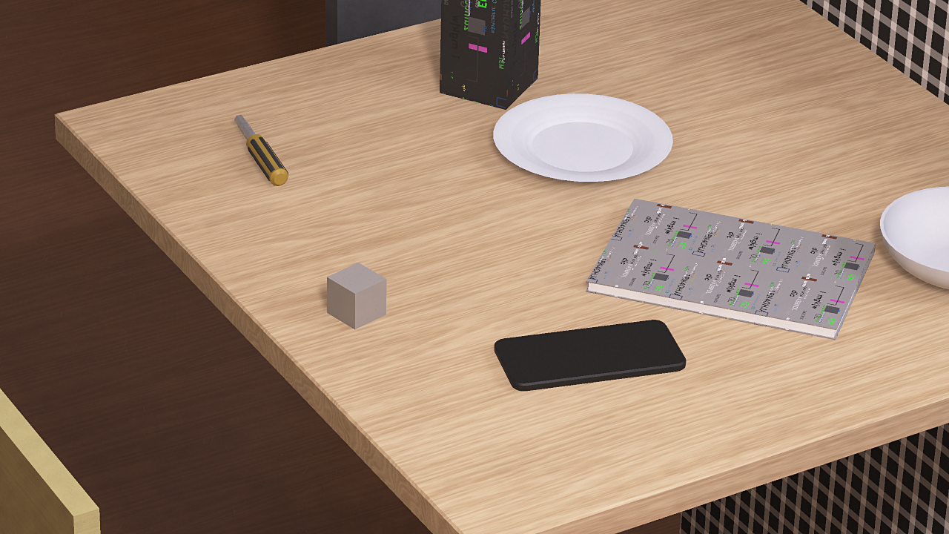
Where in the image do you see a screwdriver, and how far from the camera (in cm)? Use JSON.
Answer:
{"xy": [262, 153], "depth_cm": 311.6}

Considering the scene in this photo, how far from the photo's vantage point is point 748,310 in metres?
2.918

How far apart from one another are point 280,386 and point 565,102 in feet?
4.446

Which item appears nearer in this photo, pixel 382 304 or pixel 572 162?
pixel 382 304

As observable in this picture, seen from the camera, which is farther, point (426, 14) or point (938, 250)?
point (426, 14)

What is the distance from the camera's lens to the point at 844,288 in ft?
9.684

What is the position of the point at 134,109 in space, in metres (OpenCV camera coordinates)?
(-0.322, -0.149, 3.218)

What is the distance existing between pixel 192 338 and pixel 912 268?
1.815 meters

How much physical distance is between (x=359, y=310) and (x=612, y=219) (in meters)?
0.293

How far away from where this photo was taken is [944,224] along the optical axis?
304.7 centimetres

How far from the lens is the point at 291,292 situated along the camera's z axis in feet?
9.666

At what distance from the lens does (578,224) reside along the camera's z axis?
10.027 feet

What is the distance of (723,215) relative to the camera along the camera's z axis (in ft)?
10.020

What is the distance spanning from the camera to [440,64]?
3.242m

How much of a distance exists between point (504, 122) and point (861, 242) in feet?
1.226

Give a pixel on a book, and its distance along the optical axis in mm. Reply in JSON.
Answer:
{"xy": [732, 268], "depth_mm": 2976}

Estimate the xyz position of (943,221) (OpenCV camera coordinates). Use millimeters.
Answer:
(421, -41, 3047)

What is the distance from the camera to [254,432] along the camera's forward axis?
440.3 centimetres

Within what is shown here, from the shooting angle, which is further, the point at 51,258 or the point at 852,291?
the point at 51,258
